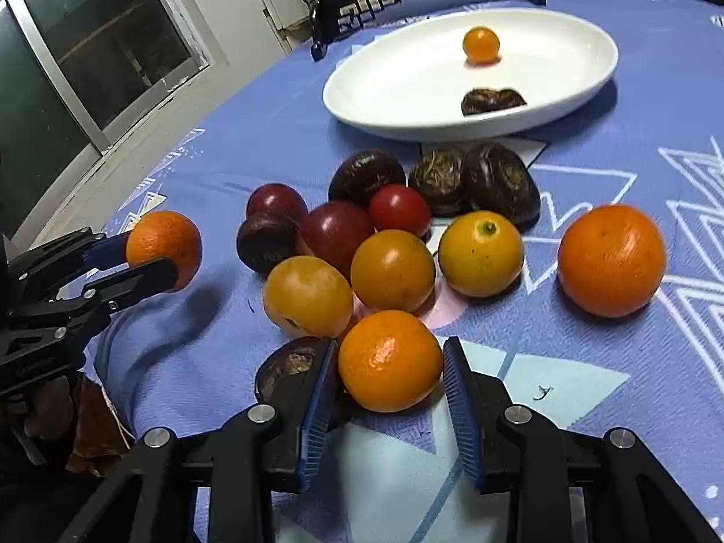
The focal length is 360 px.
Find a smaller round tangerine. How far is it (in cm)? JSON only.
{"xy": [390, 361], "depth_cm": 10.7}
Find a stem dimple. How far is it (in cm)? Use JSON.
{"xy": [488, 229], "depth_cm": 13.4}
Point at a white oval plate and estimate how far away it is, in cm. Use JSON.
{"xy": [389, 94], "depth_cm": 30.4}
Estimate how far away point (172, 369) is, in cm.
16.7
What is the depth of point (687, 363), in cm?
9.9
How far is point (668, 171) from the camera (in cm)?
15.9
